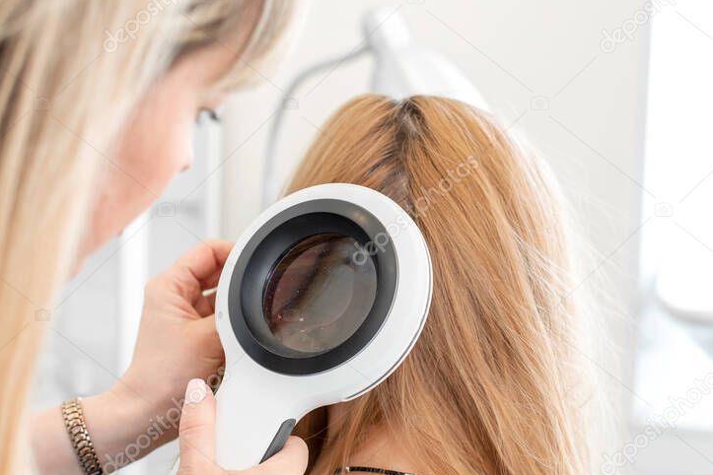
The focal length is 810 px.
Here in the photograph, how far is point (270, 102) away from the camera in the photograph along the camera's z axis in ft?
5.74

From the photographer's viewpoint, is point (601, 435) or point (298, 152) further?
point (298, 152)

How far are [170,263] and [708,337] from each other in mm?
1073

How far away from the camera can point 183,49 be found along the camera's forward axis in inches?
33.4

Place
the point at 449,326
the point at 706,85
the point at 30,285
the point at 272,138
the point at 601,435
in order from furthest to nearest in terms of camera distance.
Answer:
the point at 272,138, the point at 706,85, the point at 601,435, the point at 449,326, the point at 30,285

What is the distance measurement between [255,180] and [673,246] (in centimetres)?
86

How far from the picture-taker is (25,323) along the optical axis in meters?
0.57

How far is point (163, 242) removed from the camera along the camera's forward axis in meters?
1.74

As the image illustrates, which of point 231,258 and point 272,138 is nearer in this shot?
point 231,258

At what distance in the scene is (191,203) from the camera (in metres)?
1.73

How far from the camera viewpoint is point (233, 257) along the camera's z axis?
2.09ft

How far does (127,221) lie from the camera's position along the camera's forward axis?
3.69 ft

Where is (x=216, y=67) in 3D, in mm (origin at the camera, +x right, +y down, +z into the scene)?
(-156, -190, 917)

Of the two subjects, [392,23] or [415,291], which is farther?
[392,23]

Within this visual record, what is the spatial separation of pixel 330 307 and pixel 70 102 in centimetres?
24

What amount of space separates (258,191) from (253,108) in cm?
18

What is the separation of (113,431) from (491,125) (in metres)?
0.50

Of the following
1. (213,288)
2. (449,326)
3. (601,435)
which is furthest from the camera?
(601,435)

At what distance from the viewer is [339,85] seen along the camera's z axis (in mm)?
1673

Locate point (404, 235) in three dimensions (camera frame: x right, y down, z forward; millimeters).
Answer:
(35, -2, 586)

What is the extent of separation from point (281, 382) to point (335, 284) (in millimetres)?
90

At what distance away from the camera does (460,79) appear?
1.29 metres

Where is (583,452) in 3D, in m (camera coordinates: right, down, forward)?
(0.21, 0.20, 0.75)
